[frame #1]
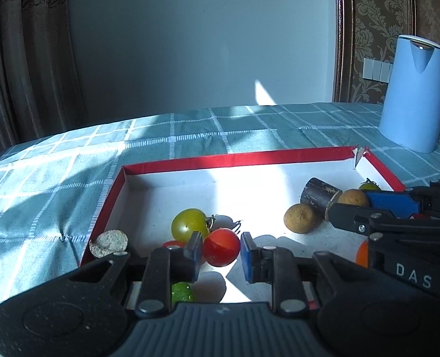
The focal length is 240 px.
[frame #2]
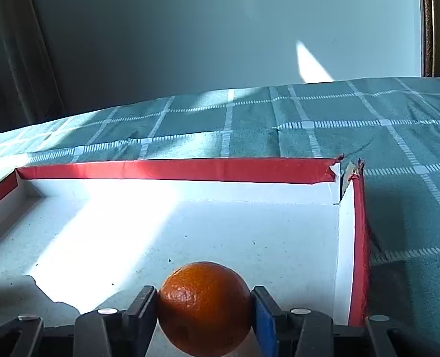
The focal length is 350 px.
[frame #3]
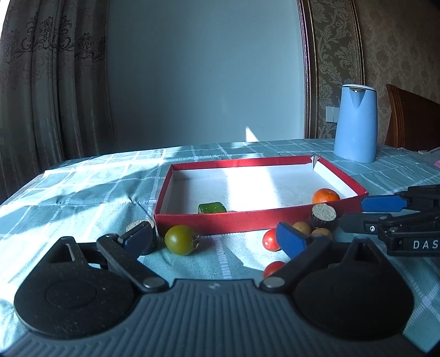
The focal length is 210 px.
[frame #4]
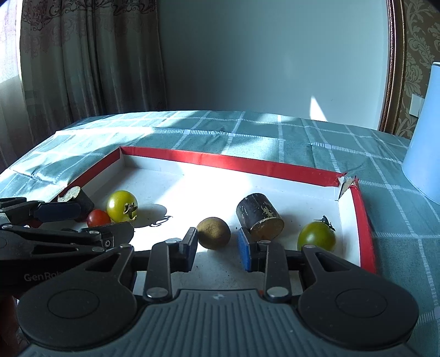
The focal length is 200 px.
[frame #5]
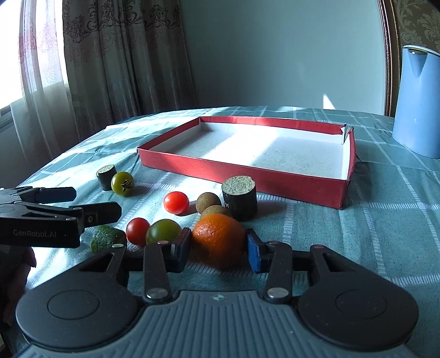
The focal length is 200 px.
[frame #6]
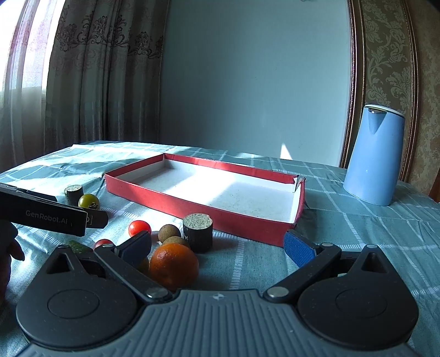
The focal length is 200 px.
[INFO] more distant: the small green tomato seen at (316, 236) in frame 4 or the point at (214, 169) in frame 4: the point at (214, 169) in frame 4
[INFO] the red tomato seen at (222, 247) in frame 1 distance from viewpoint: 5.4 inches
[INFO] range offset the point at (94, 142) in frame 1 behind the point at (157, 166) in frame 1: 5.8 inches
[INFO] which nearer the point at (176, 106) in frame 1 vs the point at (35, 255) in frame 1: the point at (35, 255) in frame 1
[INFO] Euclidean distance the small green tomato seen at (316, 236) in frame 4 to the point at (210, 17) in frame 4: 44.3 inches
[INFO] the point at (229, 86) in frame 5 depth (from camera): 47.0 inches
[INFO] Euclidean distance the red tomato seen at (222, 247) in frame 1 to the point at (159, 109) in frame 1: 41.5 inches
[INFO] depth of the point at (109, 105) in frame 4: 35.1 inches
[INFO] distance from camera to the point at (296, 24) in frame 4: 26.1 inches
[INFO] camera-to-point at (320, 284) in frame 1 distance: 3.0 inches
